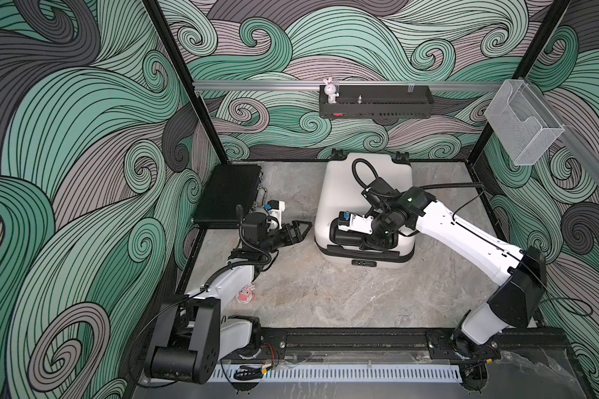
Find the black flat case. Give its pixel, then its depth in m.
(229, 196), 1.067 m
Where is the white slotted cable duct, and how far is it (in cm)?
(448, 374), 70.9 cm
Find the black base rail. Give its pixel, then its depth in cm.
(293, 342), 76.2 cm
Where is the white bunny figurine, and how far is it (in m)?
(330, 89), 0.896 m
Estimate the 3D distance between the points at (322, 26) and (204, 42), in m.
0.403
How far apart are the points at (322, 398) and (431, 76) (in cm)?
107.2
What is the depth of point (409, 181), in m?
0.889
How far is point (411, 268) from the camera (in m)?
0.901
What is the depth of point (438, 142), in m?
1.209
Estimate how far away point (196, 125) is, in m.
1.042
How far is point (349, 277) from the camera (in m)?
0.879
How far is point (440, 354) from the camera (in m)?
0.729
